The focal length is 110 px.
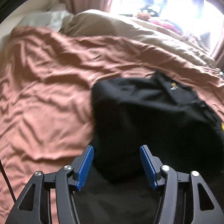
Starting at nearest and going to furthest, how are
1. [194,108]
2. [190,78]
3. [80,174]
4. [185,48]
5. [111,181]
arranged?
[80,174] → [111,181] → [194,108] → [190,78] → [185,48]

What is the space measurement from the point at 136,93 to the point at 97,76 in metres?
0.154

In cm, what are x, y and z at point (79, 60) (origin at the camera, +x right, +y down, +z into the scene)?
(-13.4, -21.4, 38.4)

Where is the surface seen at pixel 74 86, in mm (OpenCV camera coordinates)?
(-120, -82, 317)

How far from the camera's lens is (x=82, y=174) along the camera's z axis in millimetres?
79

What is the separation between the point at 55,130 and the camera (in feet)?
0.716

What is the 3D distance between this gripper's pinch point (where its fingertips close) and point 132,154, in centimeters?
7.1

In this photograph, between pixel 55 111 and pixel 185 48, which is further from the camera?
pixel 185 48

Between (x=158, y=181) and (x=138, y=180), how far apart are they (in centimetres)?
12.5

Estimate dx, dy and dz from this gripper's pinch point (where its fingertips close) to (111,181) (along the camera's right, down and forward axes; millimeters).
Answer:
(-4, 77, 29)

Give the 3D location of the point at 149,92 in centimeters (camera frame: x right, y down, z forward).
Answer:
(11.6, -6.3, 31.6)

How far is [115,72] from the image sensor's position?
37.8 centimetres

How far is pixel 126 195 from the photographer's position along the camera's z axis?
14.2 cm

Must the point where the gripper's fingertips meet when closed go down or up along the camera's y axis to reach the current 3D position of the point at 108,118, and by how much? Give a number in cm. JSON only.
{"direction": "up", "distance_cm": 2.8}

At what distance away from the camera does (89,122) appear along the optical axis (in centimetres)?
24.3

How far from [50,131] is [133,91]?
0.246m

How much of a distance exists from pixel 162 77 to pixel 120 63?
0.188m

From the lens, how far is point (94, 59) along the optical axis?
41.7 centimetres

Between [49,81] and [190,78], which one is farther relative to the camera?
[190,78]

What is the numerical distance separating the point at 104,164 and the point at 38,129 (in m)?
0.178

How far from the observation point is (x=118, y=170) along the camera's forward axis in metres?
0.167

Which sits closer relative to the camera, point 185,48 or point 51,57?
point 51,57

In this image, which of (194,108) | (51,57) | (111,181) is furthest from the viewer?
(51,57)

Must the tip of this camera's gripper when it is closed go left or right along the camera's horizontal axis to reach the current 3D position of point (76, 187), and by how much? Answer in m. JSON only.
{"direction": "left", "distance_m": 0.032}

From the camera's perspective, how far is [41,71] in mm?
323

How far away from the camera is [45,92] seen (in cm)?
28.8

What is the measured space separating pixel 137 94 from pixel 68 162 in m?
0.247
